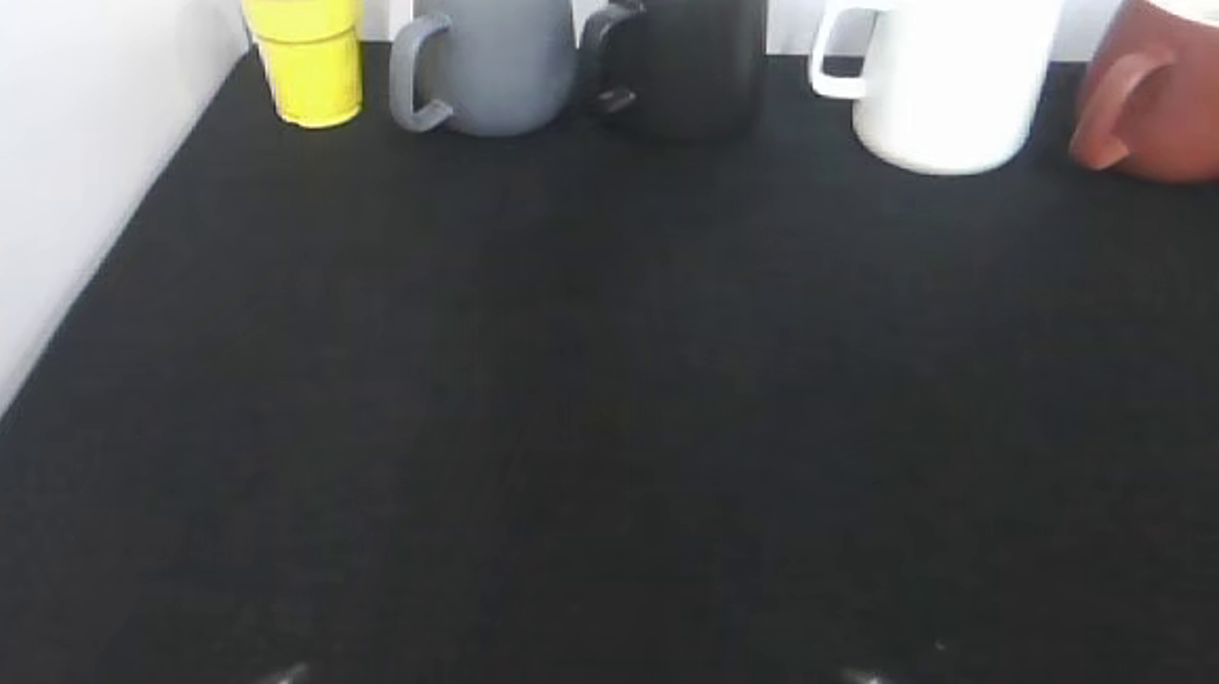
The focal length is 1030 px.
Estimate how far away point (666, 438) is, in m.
0.390
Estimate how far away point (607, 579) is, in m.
0.345
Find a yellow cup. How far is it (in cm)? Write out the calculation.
Pixel: (306, 57)
Opposite edges: (264, 64), (361, 64)
Apparent size = 361 - 264 = 97 px
Physical size ≈ 5.0 cm
Distance from the camera = focal length * physical size / apparent size = 1030 * 5.0 / 97 = 53.1 cm
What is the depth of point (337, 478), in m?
0.379
